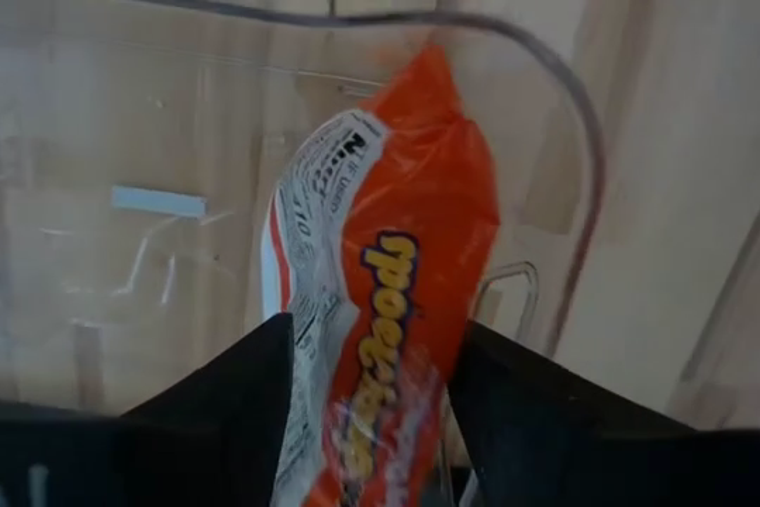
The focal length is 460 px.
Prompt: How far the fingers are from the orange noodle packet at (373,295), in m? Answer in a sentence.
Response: The distance from the fingertips to the orange noodle packet at (373,295) is 0.023 m.

